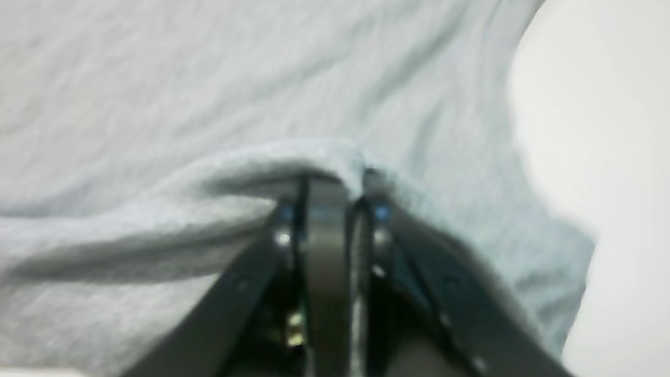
Which is nearer to the camera, would you say: point column 563, row 306 or point column 78, row 90?
A) point column 78, row 90
B) point column 563, row 306
Answer:
B) point column 563, row 306
How far away does point column 279, row 52 sit from the point where this was shot?
A) 0.558 meters
B) 0.274 meters
Answer:
B) 0.274 meters
0.12 meters — is point column 663, row 118 closer than that to the camera?
A) No
B) Yes
Answer:
A) No
